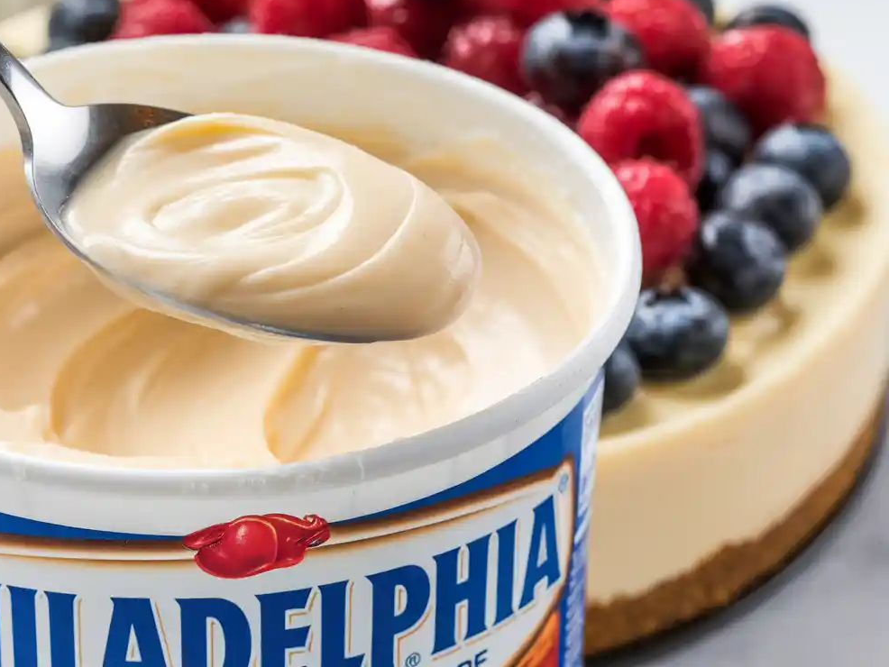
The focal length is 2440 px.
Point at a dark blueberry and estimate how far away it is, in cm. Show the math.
Pixel: (576, 57)
Opposite edges: (522, 71), (635, 40)
Apparent span = √((635 - 522)² + (71 - 40)²) = 117 px
True span ≈ 1.6 cm
Depth = focal length · true span / apparent span = 2440 · 1.6 / 117 = 33.4 cm
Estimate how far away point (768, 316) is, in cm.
31.7
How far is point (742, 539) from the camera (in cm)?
30.3
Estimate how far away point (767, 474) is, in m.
0.30
